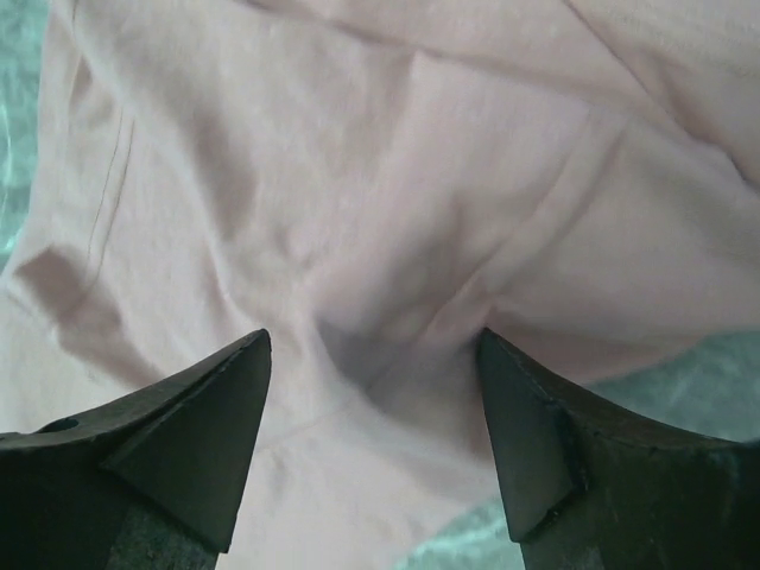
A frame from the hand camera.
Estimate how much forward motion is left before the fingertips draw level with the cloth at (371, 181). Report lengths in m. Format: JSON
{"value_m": 0.045}
